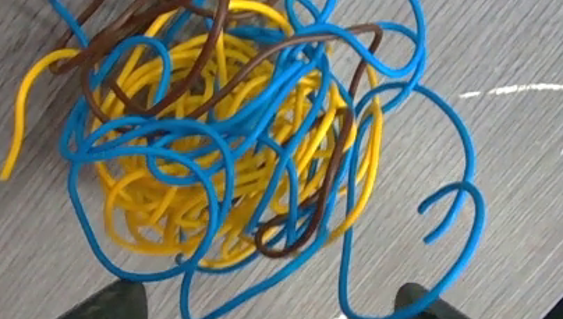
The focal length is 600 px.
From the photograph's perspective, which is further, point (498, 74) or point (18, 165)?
point (498, 74)

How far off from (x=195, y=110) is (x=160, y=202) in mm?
32

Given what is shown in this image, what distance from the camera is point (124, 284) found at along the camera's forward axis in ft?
0.44

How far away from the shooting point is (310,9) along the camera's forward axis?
0.540ft

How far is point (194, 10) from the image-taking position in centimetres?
14.3

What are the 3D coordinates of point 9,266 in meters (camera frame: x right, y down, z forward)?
(-0.080, 0.032, 0.174)

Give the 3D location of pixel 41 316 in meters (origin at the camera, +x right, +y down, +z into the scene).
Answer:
(-0.075, 0.049, 0.183)

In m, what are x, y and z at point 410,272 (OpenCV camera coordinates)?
(0.051, 0.045, 0.235)

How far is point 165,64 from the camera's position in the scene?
13.9cm

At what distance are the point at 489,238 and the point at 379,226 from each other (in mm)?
55

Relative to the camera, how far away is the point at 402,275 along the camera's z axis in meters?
0.23

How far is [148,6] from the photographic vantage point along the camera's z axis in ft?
0.52

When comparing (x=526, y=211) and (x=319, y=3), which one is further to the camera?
(x=526, y=211)

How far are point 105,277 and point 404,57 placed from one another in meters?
0.12

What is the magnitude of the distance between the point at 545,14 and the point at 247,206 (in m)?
0.13

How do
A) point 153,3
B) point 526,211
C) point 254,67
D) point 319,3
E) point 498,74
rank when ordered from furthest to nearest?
point 526,211 → point 498,74 → point 319,3 → point 153,3 → point 254,67

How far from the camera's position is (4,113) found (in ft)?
0.52

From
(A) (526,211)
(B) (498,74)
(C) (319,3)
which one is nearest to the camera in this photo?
(C) (319,3)

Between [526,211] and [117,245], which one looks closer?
[117,245]

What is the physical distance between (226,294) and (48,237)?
2.49 inches

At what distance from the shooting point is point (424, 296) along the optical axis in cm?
12.7

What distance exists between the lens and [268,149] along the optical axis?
14.4cm

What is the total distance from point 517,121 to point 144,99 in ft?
0.46
